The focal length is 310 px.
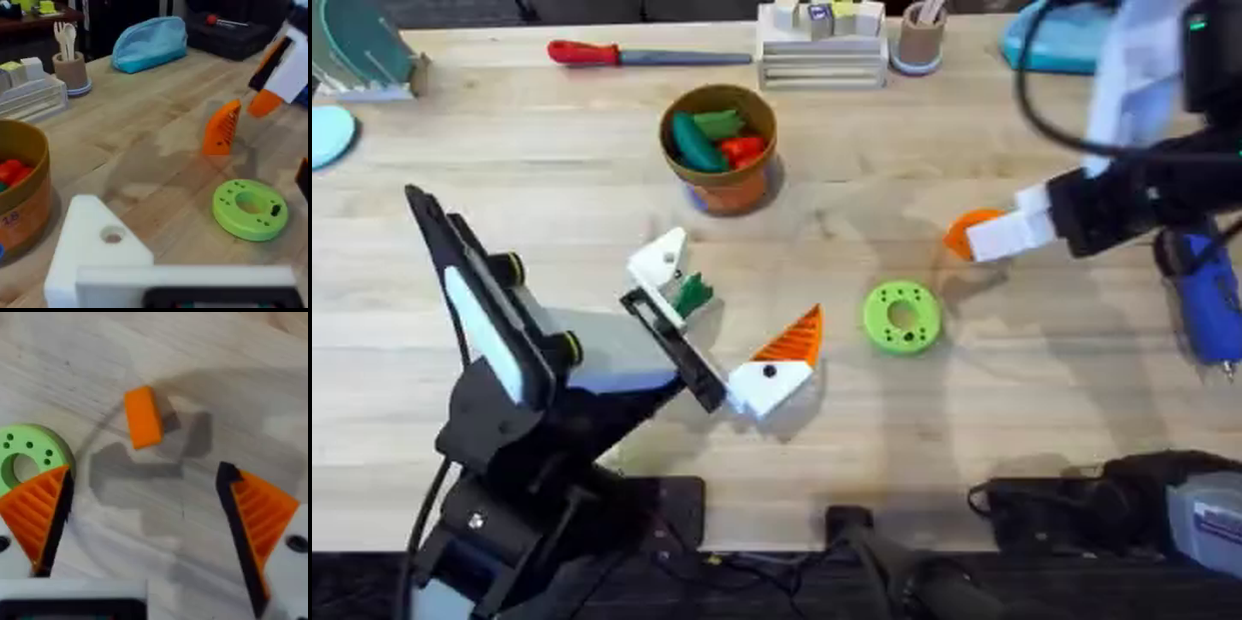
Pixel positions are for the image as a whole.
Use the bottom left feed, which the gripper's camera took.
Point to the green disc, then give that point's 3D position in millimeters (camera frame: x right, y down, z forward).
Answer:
(21, 465), at (-129, 0, 300)

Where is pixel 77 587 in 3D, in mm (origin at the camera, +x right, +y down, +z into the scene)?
(-29, 45, 116)

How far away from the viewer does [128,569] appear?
1.049 ft

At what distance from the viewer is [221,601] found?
322 mm

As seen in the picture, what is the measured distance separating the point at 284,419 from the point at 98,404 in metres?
0.17

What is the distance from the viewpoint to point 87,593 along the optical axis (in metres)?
0.11

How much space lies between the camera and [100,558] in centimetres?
31.9

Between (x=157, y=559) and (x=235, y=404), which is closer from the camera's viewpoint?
(x=235, y=404)

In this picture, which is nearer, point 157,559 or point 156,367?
point 156,367

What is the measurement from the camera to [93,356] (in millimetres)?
277

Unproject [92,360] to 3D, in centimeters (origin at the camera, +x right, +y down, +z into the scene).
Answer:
(-5.6, -9.5, 27.8)

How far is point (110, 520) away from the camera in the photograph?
0.31 metres

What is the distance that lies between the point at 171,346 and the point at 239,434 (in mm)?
98

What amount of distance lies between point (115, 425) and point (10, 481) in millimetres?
115

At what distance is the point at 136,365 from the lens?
277mm

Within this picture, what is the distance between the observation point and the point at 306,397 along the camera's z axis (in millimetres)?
275

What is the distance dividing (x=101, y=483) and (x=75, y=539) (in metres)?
0.07
